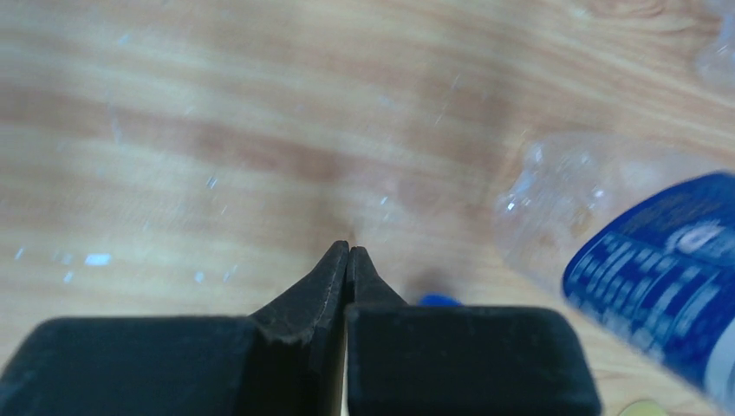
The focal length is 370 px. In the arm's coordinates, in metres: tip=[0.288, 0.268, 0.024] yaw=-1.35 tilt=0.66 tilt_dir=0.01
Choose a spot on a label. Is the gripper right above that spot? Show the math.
Label: at (649, 276)
Spot straight below the gripper: (346, 242)
Gap right in the picture ≈ 0.060 m
Gap up in the picture ≈ 0.016 m (measured in the arm's xy plane; from this camera angle, the point appears below the landing spot)
Picture right, in the arm's axes = (cos(yaw), sin(yaw)) = (cos(-1.35), sin(-1.35)) = (0.219, -0.976)
Picture up, in the arm's axes = (-sin(yaw), cos(yaw)) = (0.976, 0.219)
Move = gap right × picture right + gap up × picture up = 0.060 × (0.219, -0.976) + 0.016 × (0.976, 0.219) = (0.029, -0.055) m
New position = tip + move = (0.288, 0.268) + (0.029, -0.055) = (0.317, 0.213) m
Distance to move = √(0.029² + (-0.055)²) = 0.062 m
Lined up (within 0.02 m)? 0.062 ≥ 0.02, so no
